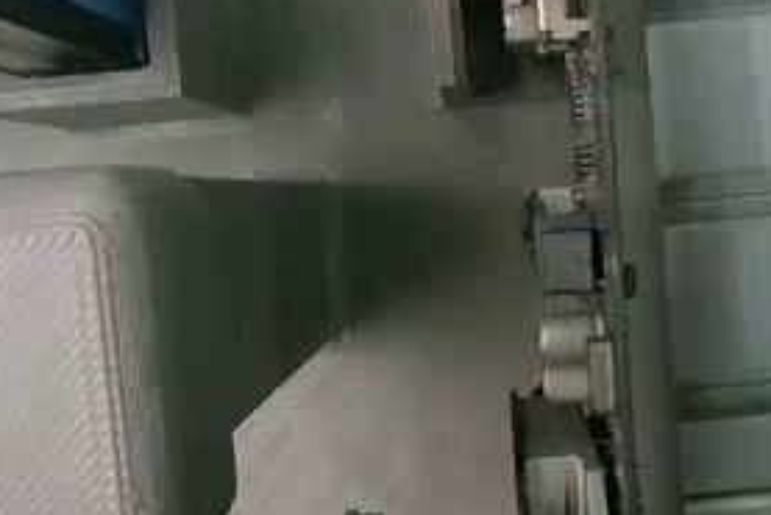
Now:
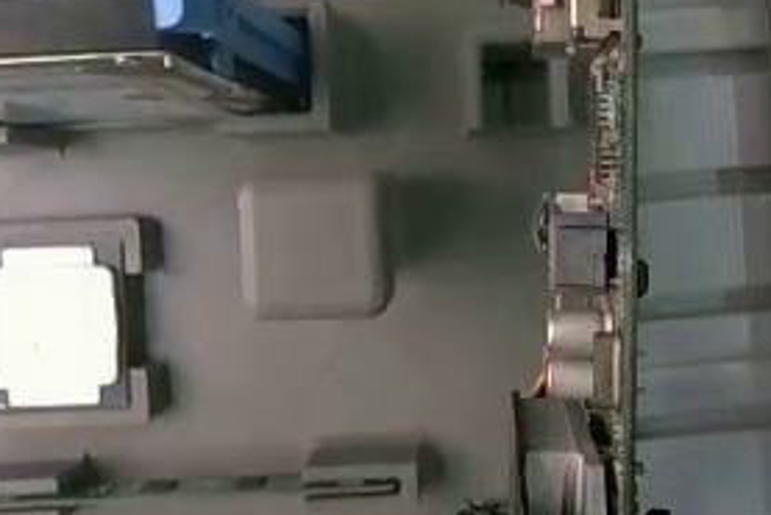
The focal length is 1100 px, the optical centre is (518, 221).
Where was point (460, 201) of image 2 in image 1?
[432, 225]
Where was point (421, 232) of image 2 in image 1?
[367, 279]
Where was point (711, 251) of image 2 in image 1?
out of view
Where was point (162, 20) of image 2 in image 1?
out of view
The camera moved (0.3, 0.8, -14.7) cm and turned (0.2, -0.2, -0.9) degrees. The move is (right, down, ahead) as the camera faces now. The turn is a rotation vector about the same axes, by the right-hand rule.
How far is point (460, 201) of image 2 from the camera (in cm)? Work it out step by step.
Same point in image 1: (432, 225)
Lens distortion: small
Corrected for the turn = (432, 225) rotated by (-0.2, 0.2, 0.9) degrees = (436, 228)
Parallax in y = 228 - 201 = 27 px
Pixels from centre = 228 - 221 = 7 px
Depth = (focal length * move down - pixels from centre * move ahead) / parallax = (1100 * 0.8 - 7 * (-14.7)) / 27 = (880 - (-102.9)) / 27 = 982.9 / 27 = 36.4 cm
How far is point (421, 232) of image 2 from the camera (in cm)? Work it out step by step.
Same point in image 1: (367, 279)
Lens distortion: small
Corrected for the turn = (367, 279) rotated by (-0.2, 0.2, 0.9) degrees = (370, 280)
Parallax in x = 370 - 421 = -51 px
Pixels from centre = 370 - 518 = -148 px
Depth = (focal length * move right - pixels from centre * move ahead) / parallax = (1100 * 0.3 - (-148) * (-14.7)) / (-51) = (330 - 2175.6) / (-51) = -1845.6 / (-51) = 36.2 cm
